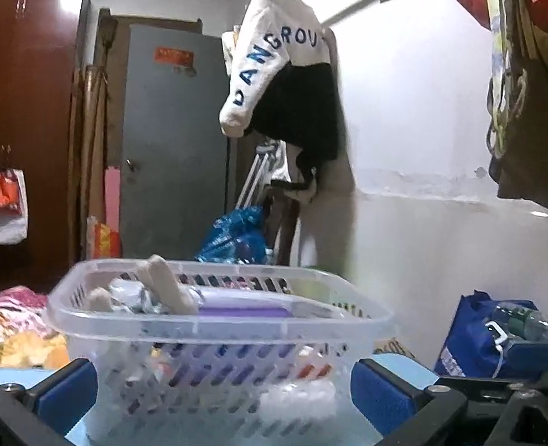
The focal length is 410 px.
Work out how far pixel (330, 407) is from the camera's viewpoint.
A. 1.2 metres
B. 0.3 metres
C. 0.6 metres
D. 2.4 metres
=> B.
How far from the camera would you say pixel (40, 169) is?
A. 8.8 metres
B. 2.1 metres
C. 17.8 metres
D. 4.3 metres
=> B.
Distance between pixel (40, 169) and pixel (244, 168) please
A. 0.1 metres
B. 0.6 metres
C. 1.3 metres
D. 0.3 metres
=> C.
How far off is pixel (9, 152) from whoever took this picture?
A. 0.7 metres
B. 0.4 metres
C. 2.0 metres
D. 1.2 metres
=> C.
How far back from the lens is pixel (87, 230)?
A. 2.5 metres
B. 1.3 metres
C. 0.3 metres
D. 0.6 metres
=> A.
